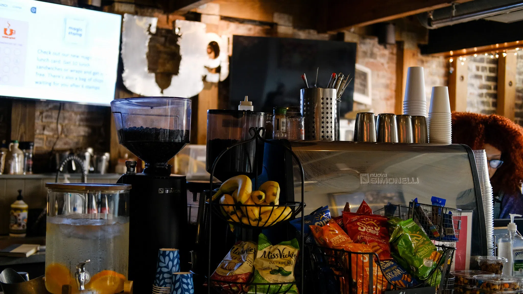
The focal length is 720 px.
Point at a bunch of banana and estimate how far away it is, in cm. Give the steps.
Position in the image: (253, 201)
Opposite edges: (217, 192), (291, 214)
Apparent size = sqrt((291 - 217)^2 + (214 - 192)^2) = 77 px
Physical size ≈ 19.7 cm
Distance = focal length * physical size / apparent size = 720 * 19.7 / 77 = 184.2 cm
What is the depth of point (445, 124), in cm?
259.0
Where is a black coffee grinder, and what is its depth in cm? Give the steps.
Position in the image: (155, 182)
Opposite edges: (150, 292), (153, 97)
Apparent size = sqrt((153 - 150)^2 + (292 - 97)^2) = 195 px
Physical size ≈ 57.2 cm
Distance = focal length * physical size / apparent size = 720 * 57.2 / 195 = 211.2 cm
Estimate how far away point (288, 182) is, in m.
2.103
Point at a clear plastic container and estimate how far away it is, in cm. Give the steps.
Position in the image: (87, 237)
Opposite edges: (85, 293), (89, 183)
Apparent size = sqrt((89 - 85)^2 + (293 - 183)^2) = 110 px
Physical size ≈ 28.8 cm
Distance = focal length * physical size / apparent size = 720 * 28.8 / 110 = 188.5 cm
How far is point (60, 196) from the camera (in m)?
1.893
